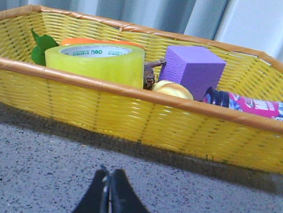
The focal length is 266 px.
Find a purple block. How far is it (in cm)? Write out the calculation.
Position in the image: (193, 70)
Edge pixels: (166, 56), (218, 82)
Span in the image = √((218 − 166)² + (82 − 56)²) = 58 px
True span ≈ 7.9 cm
Distance = focal length × true span ÷ span in the image = 266 × 7.9 ÷ 58 = 36.2 cm
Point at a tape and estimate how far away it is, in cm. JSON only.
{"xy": [95, 64], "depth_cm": 25.1}
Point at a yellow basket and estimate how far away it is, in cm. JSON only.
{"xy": [98, 113], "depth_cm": 23.9}
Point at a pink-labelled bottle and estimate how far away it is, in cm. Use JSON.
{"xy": [248, 104], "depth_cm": 27.3}
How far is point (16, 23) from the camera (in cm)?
37.9
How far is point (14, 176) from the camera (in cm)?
20.2
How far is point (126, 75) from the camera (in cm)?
26.7
